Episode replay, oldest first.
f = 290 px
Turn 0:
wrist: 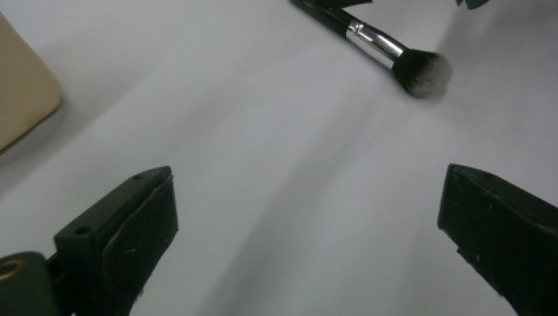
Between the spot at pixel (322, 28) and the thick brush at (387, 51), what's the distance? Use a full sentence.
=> Taking depth into account, the spot at pixel (322, 28) and the thick brush at (387, 51) are 7 centimeters apart.
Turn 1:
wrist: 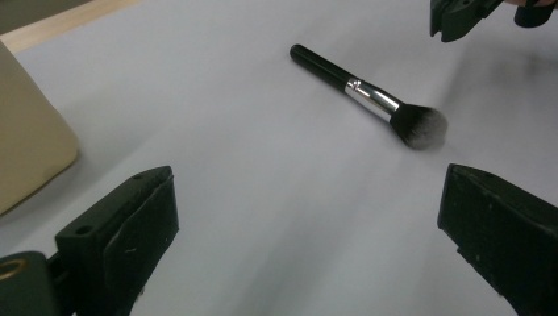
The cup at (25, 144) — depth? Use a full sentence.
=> In camera coordinates, the cup at (25, 144) has a depth of 17 centimeters.
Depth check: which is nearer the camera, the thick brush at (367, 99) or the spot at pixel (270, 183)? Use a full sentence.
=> Of the thick brush at (367, 99) and the spot at pixel (270, 183), the one in front from the camera's view is the spot at pixel (270, 183).
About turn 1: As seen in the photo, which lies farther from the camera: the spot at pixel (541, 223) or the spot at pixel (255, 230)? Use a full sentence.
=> Looking at the spot at pixel (541, 223) and the spot at pixel (255, 230), the one further back is the spot at pixel (255, 230).
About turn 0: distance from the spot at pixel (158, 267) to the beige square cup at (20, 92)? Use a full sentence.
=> The straight-line distance between the spot at pixel (158, 267) and the beige square cup at (20, 92) is 13 centimeters.
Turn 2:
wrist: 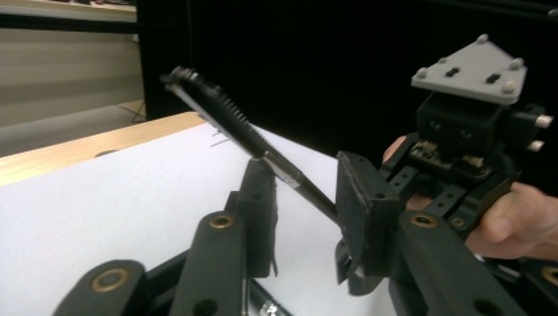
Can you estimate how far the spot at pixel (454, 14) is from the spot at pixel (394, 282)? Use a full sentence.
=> Going straight from the spot at pixel (394, 282) to the spot at pixel (454, 14) covers 105 centimeters.
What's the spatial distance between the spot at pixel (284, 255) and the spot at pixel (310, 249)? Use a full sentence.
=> Measured in 3D, the distance from the spot at pixel (284, 255) to the spot at pixel (310, 249) is 3 centimeters.
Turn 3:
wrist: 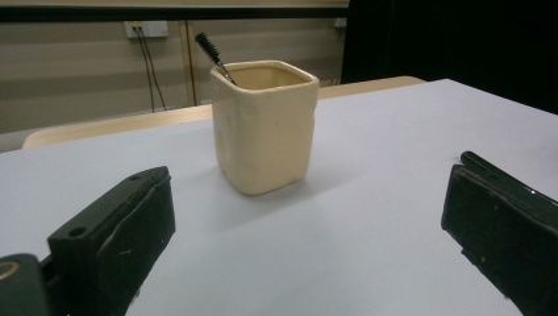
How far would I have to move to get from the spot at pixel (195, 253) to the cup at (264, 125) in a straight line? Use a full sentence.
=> Measured in 3D, the distance from the spot at pixel (195, 253) to the cup at (264, 125) is 11 centimeters.
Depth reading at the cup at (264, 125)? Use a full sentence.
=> The cup at (264, 125) sits 23 centimeters from the camera.
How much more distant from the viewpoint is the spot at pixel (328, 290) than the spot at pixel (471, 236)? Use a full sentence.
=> Depth-wise, the spot at pixel (328, 290) exceeds the spot at pixel (471, 236) by 12 centimeters.
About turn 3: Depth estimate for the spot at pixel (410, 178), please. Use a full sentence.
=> The depth of the spot at pixel (410, 178) is 32 centimeters.
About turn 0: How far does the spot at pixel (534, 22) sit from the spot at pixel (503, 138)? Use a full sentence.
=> The 3D distance between the spot at pixel (503, 138) and the spot at pixel (534, 22) comes to 16 centimeters.
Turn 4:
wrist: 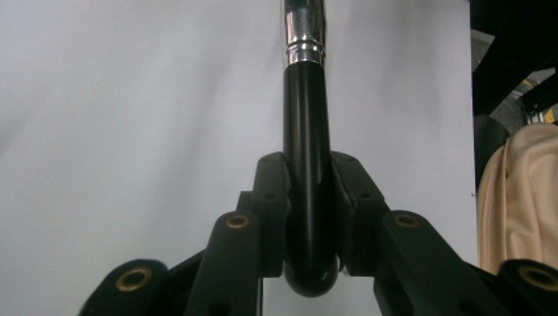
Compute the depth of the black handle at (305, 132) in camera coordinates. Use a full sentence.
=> As far as I can tell, the black handle at (305, 132) is 9 centimeters from the camera.
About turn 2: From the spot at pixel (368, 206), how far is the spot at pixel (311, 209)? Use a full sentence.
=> The Euclidean distance from the spot at pixel (368, 206) to the spot at pixel (311, 209) measures 31 centimeters.
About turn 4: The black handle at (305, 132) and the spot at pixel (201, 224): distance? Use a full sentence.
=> The spot at pixel (201, 224) lies at a distance from the black handle at (305, 132) of about 10 centimeters.
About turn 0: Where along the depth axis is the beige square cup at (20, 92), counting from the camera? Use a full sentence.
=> Looking through the camera, the beige square cup at (20, 92) is about 16 centimeters away.
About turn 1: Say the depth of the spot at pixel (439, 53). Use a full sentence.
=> The camera sees the spot at pixel (439, 53) at a depth of 31 centimeters.
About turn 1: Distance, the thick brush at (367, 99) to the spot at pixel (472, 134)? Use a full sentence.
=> The segment joining the thick brush at (367, 99) and the spot at pixel (472, 134) has a length of 9 centimeters.
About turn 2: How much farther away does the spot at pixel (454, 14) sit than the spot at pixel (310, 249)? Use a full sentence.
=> The range offset of the spot at pixel (454, 14) beyond the spot at pixel (310, 249) is 55 centimeters.
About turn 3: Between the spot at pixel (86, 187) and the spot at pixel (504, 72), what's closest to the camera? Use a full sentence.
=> Comparing the spot at pixel (86, 187) and the spot at pixel (504, 72), the smaller distance from the camera belongs to the spot at pixel (86, 187).
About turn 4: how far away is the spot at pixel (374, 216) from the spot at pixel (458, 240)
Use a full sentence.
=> The Euclidean distance from the spot at pixel (458, 240) to the spot at pixel (374, 216) measures 15 centimeters.
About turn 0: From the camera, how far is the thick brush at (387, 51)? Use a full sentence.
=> The thick brush at (387, 51) lies at roughly 22 centimeters from the camera.
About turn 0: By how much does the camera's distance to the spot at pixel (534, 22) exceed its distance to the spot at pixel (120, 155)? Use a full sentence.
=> With the spot at pixel (120, 155) set to zero depth, the spot at pixel (534, 22) sits at 10 centimeters.
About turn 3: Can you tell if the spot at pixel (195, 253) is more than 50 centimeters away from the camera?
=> No.
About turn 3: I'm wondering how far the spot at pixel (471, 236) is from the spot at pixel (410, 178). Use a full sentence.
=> A straight line from the spot at pixel (410, 178) to the spot at pixel (471, 236) would be 26 centimeters long.
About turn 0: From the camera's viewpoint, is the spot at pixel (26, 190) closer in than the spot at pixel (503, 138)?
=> Yes.
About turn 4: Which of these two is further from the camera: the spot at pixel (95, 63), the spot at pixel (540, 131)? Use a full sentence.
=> Between the spot at pixel (95, 63) and the spot at pixel (540, 131), the object deeper in the scene is the spot at pixel (540, 131).
